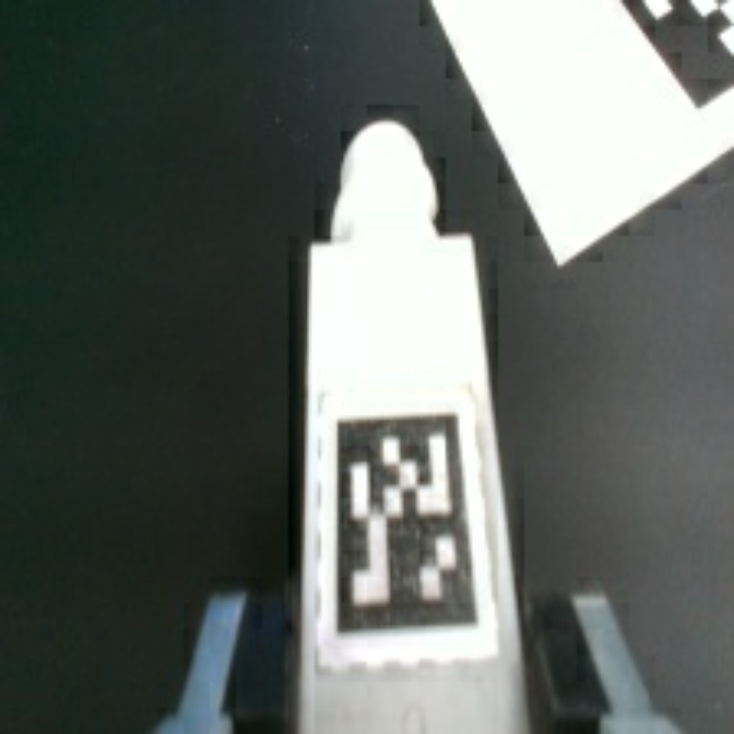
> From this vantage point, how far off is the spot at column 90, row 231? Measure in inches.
6.0 inches or so.
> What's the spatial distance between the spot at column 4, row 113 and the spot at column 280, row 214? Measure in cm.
Approximately 10.5 centimetres.
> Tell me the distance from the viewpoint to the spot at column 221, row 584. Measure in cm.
That's 11.0 centimetres.
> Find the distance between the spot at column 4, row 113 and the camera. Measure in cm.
Roughly 17.5 centimetres.
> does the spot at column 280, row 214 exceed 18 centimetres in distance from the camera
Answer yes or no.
No
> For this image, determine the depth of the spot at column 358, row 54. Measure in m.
About 0.166 metres.
